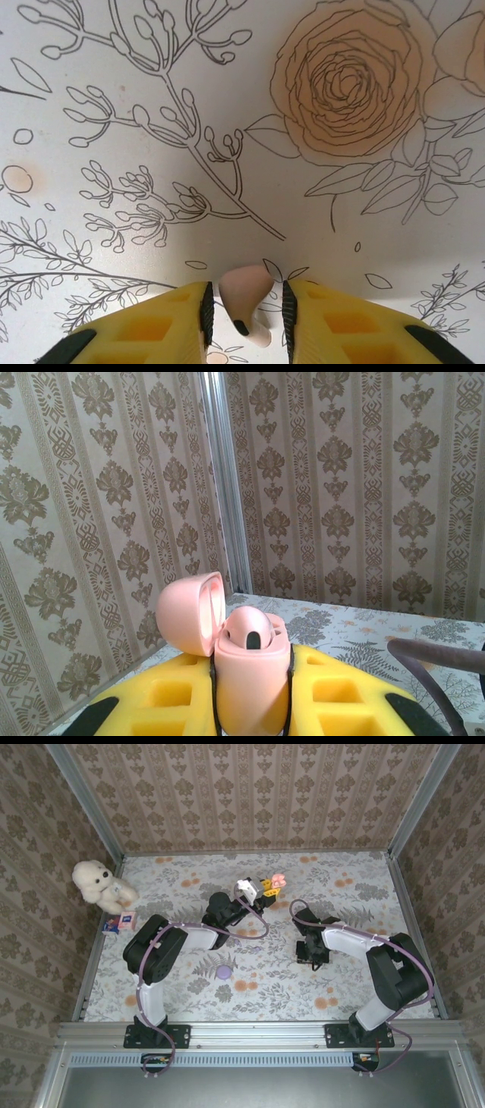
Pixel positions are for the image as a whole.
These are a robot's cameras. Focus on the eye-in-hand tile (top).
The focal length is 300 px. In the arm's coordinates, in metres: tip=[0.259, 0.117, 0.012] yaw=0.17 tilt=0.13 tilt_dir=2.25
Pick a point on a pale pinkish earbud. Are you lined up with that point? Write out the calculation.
Pale pinkish earbud: pixel (244, 291)
Spot straight below the gripper: (248, 294)
Gap right in the image ≈ 0.000 m
Gap up in the image ≈ 0.003 m
Image right, in the arm's axes = (cos(yaw), sin(yaw)) = (cos(0.17), sin(0.17)) = (0.986, 0.169)
Image up, in the arm's axes = (-sin(yaw), cos(yaw)) = (-0.169, 0.986)
Move = gap right · image right + gap up · image up = 0.000 · (0.986, 0.169) + 0.003 · (-0.169, 0.986) = (-0.001, 0.003) m
Goal = tip + move = (0.259, 0.117) + (-0.001, 0.003) = (0.258, 0.120) m
Length of the move = √((-0.001)² + 0.003²) = 0.003 m
Lined up (within 0.02 m)? 0.003 < 0.02, so yes
